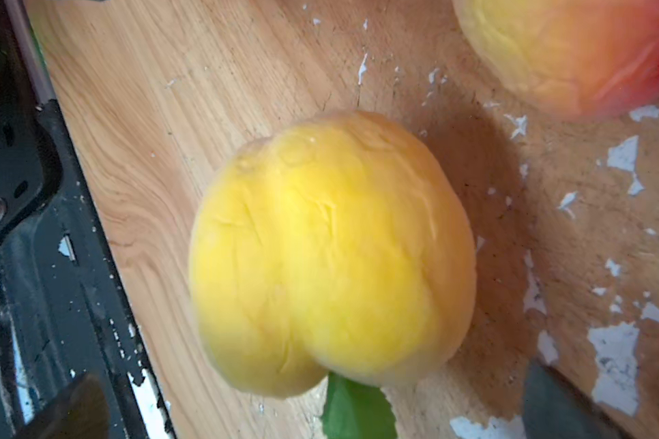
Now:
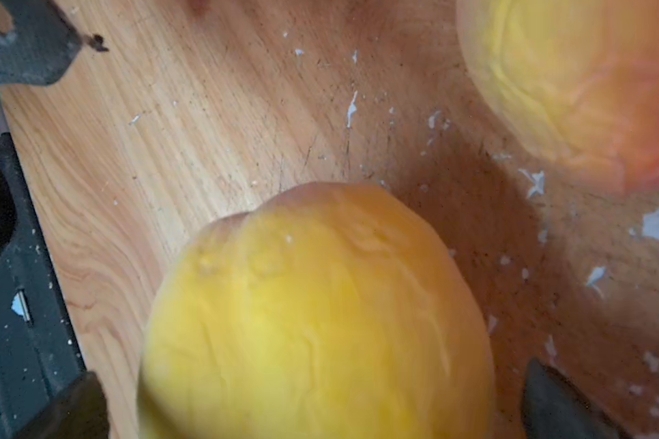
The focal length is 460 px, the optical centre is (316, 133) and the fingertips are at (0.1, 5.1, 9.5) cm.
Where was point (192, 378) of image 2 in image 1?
[236, 242]
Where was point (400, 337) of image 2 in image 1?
[398, 204]
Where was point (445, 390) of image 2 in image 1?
[432, 248]
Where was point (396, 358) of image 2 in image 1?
[395, 218]
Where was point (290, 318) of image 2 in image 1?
[313, 191]
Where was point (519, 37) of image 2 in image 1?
out of view
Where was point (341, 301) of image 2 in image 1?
[353, 179]
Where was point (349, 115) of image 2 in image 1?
[360, 74]
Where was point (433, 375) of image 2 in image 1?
[423, 235]
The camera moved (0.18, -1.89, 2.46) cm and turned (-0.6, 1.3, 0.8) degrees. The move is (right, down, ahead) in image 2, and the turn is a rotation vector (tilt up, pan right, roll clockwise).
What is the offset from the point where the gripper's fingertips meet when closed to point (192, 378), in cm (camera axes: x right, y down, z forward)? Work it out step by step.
Match in image 1: (236, 242)
Lens distortion: small
Corrected for the turn = (236, 242) rotated by (0.6, -1.3, -0.8) degrees = (227, 239)
Parallax in y = 239 − 378 = -139 px
Pixels from centre = 239 − 133 = 106 px
Depth = (focal length × move down − pixels from centre × move ahead) / parallax = (460 × (-1.89) − 106 × 2.46) / (-139) = (-869.4 − 260.76) / (-139) = -1130.16 / (-139) = 8.1 cm
Right of the camera ≈ -2.2 cm
Down from the camera ≈ 4.0 cm
From the fingertips = (right, down, depth) − fingertips = (-2.2, 4.0, 8.1) − (0.1, 5.1, 9.5) = (-2.3, -1.1, -1.4) cm
Would closing now pinch that exact spot? maybe
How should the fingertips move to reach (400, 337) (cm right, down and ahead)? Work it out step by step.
Match in image 1: (398, 204)
Lens distortion: small
Corrected for the turn = (398, 204) rotated by (0.6, -1.3, -0.8) degrees = (388, 198)
Parallax in y = 198 − 337 = -139 px
Pixels from centre = 198 − 133 = 65 px
Depth = (focal length × move down − pixels from centre × move ahead) / parallax = (460 × (-1.89) − 65 × 2.46) / (-139) = (-869.4 − 159.9) / (-139) = -1029.3 / (-139) = 7.4 cm
Right of the camera ≈ 1.4 cm
Down from the camera ≈ 3.1 cm
From the fingertips = (right, down, depth) − fingertips = (1.4, 3.1, 7.4) − (0.1, 5.1, 9.5) = (1.3, -2.0, -2.1) cm
Would closing now pinch that exact spot? no
